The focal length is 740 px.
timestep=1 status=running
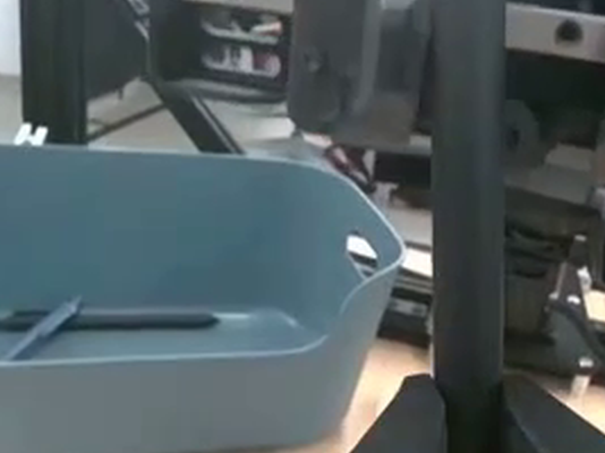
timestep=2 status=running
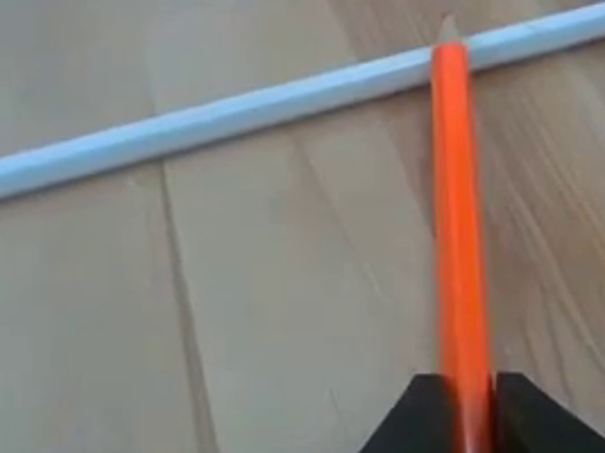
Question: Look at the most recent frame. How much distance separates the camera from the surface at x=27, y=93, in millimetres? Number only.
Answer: 164

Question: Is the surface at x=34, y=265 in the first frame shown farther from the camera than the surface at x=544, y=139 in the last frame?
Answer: yep

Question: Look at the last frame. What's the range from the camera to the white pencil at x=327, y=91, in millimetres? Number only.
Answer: 150

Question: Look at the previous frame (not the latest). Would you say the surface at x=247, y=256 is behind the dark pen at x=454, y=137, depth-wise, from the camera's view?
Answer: yep

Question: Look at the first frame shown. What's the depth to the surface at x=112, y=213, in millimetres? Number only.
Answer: 505

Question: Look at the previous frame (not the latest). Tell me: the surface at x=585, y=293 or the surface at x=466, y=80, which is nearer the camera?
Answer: surface at x=466, y=80

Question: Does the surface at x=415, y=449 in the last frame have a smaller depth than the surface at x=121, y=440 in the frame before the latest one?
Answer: yep

